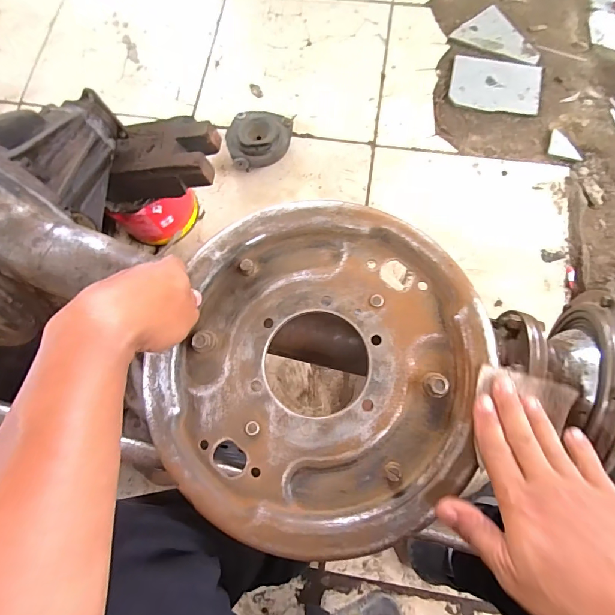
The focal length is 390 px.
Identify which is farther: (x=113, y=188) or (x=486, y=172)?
(x=486, y=172)

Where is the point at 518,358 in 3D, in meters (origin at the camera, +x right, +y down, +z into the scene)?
(0.196, 0.047, 0.359)

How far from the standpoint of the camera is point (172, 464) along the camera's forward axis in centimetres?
32.1

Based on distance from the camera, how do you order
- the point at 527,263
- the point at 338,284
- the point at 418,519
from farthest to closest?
the point at 527,263, the point at 338,284, the point at 418,519

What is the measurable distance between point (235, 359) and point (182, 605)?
0.177m

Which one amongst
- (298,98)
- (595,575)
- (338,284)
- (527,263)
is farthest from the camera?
(298,98)

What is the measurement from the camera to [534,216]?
2.490ft

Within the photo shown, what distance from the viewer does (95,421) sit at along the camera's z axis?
0.704 ft

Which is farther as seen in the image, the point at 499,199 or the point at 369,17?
the point at 369,17

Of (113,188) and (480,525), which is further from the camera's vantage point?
(113,188)

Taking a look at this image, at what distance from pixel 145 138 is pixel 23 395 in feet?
1.673

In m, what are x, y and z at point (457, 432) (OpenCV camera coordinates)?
(0.123, 0.102, 0.315)

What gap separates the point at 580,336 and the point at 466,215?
0.429 metres

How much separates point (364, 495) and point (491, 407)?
0.126 m

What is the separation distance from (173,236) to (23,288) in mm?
376

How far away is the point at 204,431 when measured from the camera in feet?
1.107

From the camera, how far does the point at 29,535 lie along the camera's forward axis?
0.182m

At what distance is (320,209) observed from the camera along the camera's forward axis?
36.3 centimetres

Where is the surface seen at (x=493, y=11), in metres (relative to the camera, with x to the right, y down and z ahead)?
(0.426, -0.677, 0.884)

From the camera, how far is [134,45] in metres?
0.903

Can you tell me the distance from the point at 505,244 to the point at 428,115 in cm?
32.9

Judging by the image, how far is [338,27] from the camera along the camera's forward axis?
903 mm

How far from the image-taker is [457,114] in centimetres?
83.1
